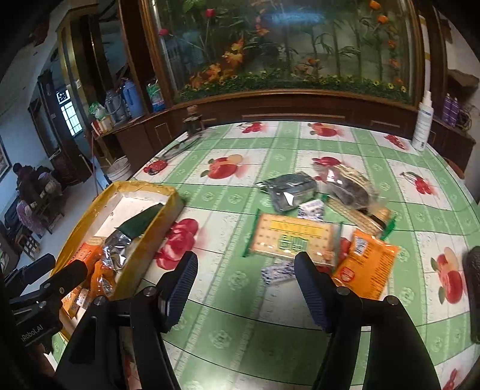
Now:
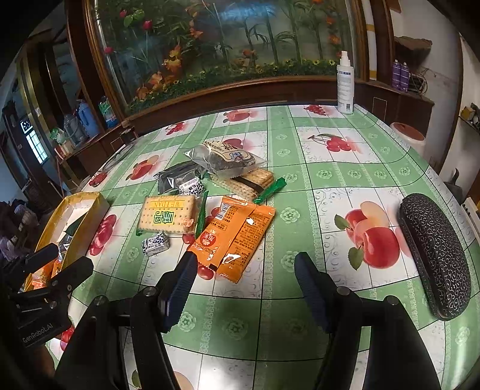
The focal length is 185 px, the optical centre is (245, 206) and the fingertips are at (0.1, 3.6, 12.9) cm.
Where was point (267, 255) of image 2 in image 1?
[390, 291]
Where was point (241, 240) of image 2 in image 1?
[375, 277]
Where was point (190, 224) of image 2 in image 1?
[330, 257]
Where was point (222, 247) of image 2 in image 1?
[362, 284]
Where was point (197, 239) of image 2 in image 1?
[335, 273]
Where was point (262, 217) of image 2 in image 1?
[390, 256]
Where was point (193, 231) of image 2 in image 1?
[331, 264]
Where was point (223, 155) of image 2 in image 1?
[364, 187]
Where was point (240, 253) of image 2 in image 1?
[375, 290]
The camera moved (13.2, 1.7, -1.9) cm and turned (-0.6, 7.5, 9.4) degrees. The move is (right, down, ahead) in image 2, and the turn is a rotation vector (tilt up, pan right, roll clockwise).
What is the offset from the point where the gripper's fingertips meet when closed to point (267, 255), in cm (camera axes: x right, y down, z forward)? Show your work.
In image 1: (390, 291)
Lens distortion: too large to triangulate
Depth by eye: about 18.1 cm
Right of the camera = (x - centre x) * depth / focal length = (267 - 245) * 18.1 / 185 = 2.2 cm
Down from the camera = (y - centre y) * depth / focal length = (255 - 206) * 18.1 / 185 = 4.8 cm
From the fingertips = (right, down, depth) - fingertips = (2.2, 4.8, 18.1) - (0.1, 3.6, 12.9) = (2.1, 1.2, 5.2) cm
Would the fingertips close on that exact spot? no
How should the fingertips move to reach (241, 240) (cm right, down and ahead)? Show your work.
In image 1: (375, 277)
Lens distortion: too large to triangulate
Depth by eye: about 18.6 cm
Right of the camera = (x - centre x) * depth / focal length = (241 - 245) * 18.6 / 185 = -0.4 cm
Down from the camera = (y - centre y) * depth / focal length = (240 - 206) * 18.6 / 185 = 3.4 cm
From the fingertips = (right, down, depth) - fingertips = (-0.4, 3.4, 18.6) - (0.1, 3.6, 12.9) = (-0.5, -0.2, 5.7) cm
Would the fingertips close on that exact spot? no
